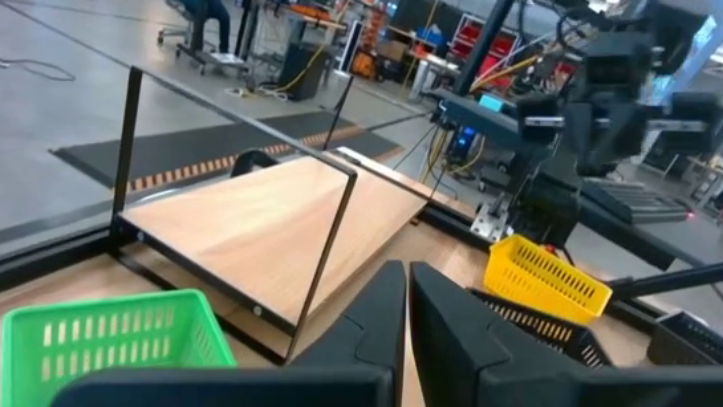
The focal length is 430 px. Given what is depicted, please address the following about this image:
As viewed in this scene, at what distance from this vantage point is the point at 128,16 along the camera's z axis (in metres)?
5.246

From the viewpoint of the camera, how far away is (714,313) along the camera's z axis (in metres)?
3.010

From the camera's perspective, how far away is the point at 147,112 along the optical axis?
10.198 feet

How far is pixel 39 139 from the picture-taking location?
230.1 centimetres

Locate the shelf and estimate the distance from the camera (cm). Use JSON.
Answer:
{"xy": [246, 227], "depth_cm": 44.7}

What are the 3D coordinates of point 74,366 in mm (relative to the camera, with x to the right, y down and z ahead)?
(-186, 106, 279)

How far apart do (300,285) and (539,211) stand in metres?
0.442

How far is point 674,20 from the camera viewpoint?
0.410 meters

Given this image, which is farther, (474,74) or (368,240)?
(474,74)

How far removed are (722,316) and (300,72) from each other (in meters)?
4.209

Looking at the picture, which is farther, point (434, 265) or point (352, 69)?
point (352, 69)

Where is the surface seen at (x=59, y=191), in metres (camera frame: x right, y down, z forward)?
(-1.383, -0.054, 1.967)

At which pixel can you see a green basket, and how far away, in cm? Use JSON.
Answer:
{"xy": [114, 333], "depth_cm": 28.9}

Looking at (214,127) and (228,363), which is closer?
(228,363)

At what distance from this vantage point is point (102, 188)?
2.096 meters

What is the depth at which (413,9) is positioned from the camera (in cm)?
435.8

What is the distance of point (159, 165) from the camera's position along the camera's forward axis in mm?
2469

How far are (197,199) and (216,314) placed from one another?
5.37 inches

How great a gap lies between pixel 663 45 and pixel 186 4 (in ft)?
15.568
